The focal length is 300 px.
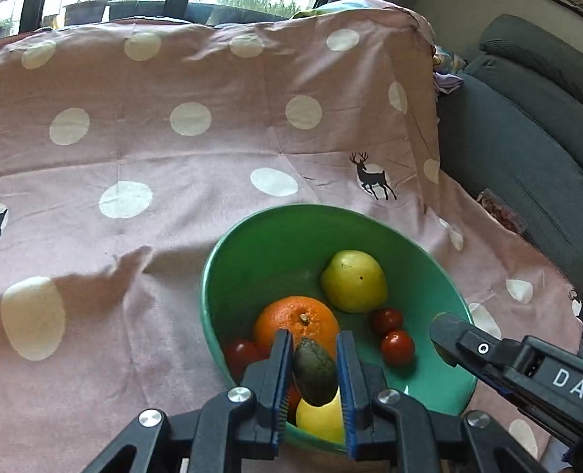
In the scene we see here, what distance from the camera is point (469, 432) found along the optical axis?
52 mm

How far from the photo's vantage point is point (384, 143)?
49.3cm

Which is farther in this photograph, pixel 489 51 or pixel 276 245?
pixel 489 51

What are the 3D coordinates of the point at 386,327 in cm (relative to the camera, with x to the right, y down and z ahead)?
(8.3, 7.9, 23.9)

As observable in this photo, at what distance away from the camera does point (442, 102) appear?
2.058 feet

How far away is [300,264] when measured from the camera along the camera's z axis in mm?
259

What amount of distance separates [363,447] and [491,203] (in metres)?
0.565

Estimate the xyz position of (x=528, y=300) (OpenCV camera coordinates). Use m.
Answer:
(0.420, 0.104, 0.389)

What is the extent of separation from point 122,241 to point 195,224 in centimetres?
7.7

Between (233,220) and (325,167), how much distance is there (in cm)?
21.7

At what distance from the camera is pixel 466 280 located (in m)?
0.376

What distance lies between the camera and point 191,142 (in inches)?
15.59

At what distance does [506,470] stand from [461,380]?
0.452 ft

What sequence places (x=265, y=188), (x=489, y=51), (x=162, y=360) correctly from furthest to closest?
(x=489, y=51), (x=265, y=188), (x=162, y=360)

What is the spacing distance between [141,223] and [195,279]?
10.0cm

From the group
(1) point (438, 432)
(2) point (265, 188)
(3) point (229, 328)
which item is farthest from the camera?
(2) point (265, 188)

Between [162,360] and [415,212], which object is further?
[415,212]

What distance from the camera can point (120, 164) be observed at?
13.01 inches

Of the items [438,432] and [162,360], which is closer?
[438,432]

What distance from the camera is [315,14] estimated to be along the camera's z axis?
52.7 cm

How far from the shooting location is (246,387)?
0.256 feet

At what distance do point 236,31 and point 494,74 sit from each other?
28.06 inches

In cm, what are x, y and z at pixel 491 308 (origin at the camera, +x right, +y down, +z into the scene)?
(28.5, 9.8, 34.1)
